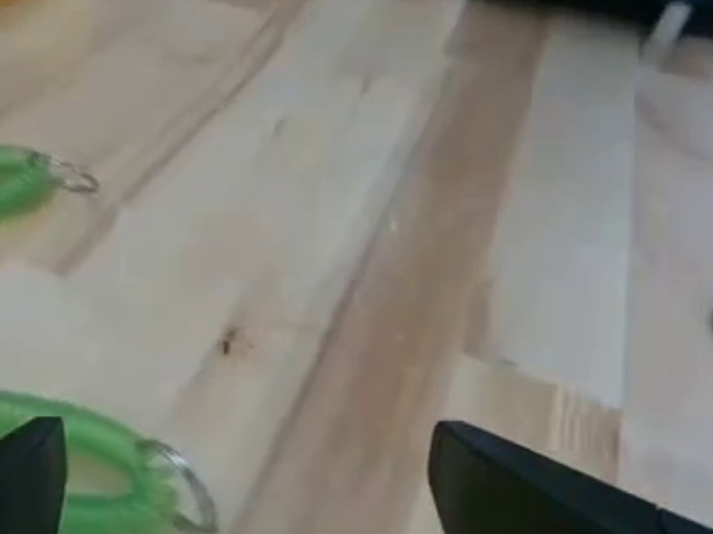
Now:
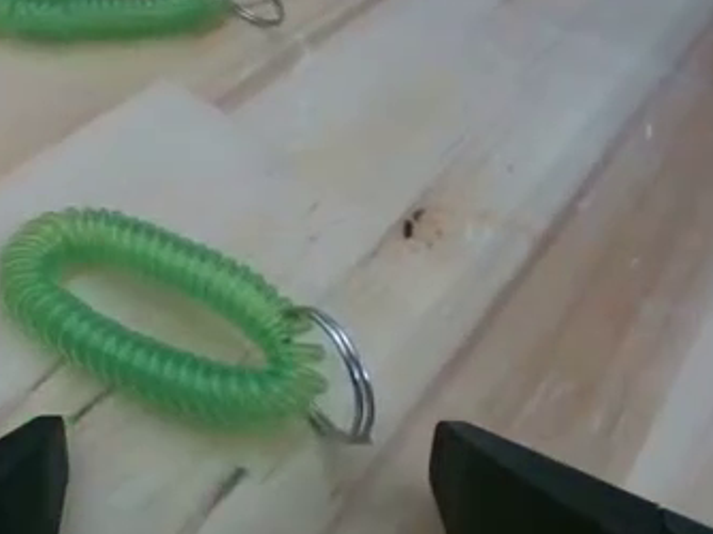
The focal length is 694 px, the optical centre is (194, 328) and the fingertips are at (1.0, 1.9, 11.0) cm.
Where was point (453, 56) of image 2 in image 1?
[240, 191]
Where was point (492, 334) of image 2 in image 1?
[300, 420]
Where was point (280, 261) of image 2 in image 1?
[127, 398]
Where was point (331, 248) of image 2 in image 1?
[166, 377]
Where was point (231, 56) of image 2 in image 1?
[62, 225]
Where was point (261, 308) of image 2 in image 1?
[119, 444]
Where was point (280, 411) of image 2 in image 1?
[151, 520]
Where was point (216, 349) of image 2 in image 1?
[92, 484]
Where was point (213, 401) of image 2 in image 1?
[99, 526]
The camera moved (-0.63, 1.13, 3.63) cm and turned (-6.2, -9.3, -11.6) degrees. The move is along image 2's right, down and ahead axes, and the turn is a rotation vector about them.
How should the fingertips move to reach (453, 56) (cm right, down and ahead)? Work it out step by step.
Match in image 1: (240, 191)
Lens distortion: small
Corrected for the turn = (240, 191) rotated by (6.2, 9.3, 11.6) degrees = (394, 131)
Disparity in y = 131 - 56 = 75 px
Pixels from centre = 131 - 328 = -197 px
Depth = (focal length * move down - pixels from centre * move ahead) / disparity = (694 * 1.13 - (-197) * 3.63) / 75 = (784.22 - (-715.11)) / 75 = 1499.33 / 75 = 20.0 cm
Right of the camera = (x - centre x) * depth / focal length = (453 - 194) * 20.0 / 694 = 7.5 cm
Down from the camera = (y - centre y) * depth / focal length = (56 - 328) * 20.0 / 694 = -7.8 cm
From the fingertips = (right, down, depth) - fingertips = (7.5, -7.8, 20.0) - (1.0, 1.9, 11.0) = (6.5, -9.7, 9.0) cm
Between the fingers? no
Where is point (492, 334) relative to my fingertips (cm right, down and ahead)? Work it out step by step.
Match in image 1: (300, 420)
Lens distortion: small
Corrected for the turn = (300, 420) rotated by (6.2, 9.3, 11.6) degrees = (403, 378)
Disparity in x = 403 - 492 = -89 px
Pixels from centre = 403 - 194 = 209 px
Depth = (focal length * move right - pixels from centre * move ahead) / disparity = (694 * (-0.63) - 209 * 3.63) / (-89) = (-437.22 - 758.67) / (-89) = -1195.89 / (-89) = 13.4 cm
Right of the camera = (x - centre x) * depth / focal length = (492 - 194) * 13.4 / 694 = 5.8 cm
Down from the camera = (y - centre y) * depth / focal length = (334 - 328) * 13.4 / 694 = 0.1 cm
From the fingertips = (right, down, depth) - fingertips = (5.8, 0.1, 13.4) - (1.0, 1.9, 11.0) = (4.8, -1.8, 2.4) cm
Between the fingers? no
